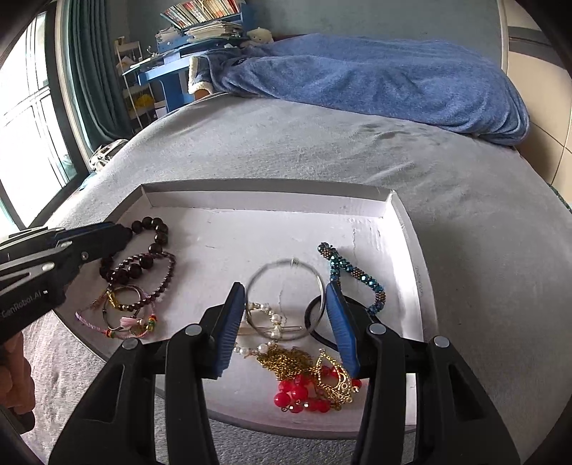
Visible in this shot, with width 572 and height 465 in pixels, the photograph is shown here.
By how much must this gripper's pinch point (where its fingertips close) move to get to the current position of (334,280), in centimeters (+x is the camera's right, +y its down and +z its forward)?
(3.6, -0.3, 2.7)

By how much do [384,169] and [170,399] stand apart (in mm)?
341

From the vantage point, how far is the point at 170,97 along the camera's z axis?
1.344m

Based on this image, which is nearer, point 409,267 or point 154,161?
point 409,267

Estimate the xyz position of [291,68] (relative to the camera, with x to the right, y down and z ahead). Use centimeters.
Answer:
(3.2, -61.9, 64.9)

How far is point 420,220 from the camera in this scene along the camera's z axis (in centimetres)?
21.1

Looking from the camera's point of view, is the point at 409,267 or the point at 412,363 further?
the point at 409,267

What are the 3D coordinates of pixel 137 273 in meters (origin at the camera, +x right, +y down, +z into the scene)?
(-0.135, 0.036, 0.169)

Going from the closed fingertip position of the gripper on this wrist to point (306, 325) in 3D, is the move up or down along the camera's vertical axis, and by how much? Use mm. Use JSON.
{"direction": "down", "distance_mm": 24}

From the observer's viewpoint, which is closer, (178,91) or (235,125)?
(235,125)

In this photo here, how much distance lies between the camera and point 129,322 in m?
0.133

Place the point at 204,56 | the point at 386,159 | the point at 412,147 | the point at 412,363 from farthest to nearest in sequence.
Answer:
the point at 204,56, the point at 412,147, the point at 386,159, the point at 412,363

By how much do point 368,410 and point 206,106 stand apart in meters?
0.782

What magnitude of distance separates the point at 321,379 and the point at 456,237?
0.674ft

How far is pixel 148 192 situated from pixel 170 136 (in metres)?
0.302

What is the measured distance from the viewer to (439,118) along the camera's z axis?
51.1 cm

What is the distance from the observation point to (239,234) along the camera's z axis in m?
0.206

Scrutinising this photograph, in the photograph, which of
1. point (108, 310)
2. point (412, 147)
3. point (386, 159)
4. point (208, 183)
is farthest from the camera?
point (412, 147)

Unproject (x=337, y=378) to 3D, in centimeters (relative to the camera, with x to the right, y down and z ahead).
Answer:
(3.1, 8.3, 10.4)

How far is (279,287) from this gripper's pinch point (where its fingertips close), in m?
0.034

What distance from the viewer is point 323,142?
36.2 centimetres

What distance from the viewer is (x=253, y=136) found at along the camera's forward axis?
1.325 ft

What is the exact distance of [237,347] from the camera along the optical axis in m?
0.128

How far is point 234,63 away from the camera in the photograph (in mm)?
704

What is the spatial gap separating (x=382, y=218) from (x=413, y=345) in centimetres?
15.1

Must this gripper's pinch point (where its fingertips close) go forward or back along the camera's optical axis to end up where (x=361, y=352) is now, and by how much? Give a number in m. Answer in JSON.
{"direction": "back", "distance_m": 0.060}
